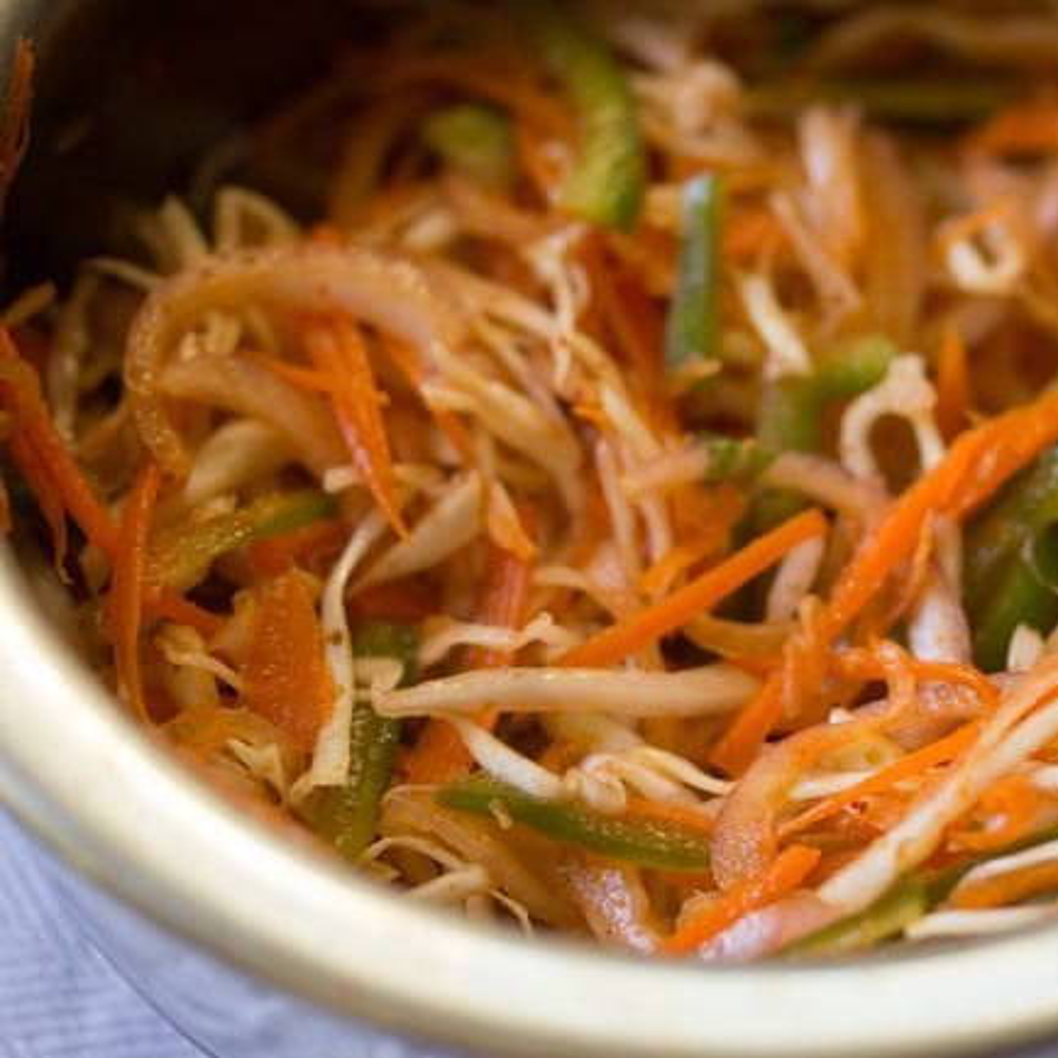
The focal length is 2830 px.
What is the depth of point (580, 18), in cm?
37.9
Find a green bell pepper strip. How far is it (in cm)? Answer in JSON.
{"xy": [932, 893], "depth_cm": 28.1}
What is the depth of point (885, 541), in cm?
32.2
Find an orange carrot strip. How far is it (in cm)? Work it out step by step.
Location: (902, 536)
Endpoints: (712, 761), (1049, 394)
Size in the image = √((1049 − 712)² + (761 − 394)²) = 498 px
True size ≈ 5.7 cm
Depth = focal length × true size / size in the image = 2830 × 5.7 / 498 = 32.4 cm
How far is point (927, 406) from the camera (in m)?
0.33
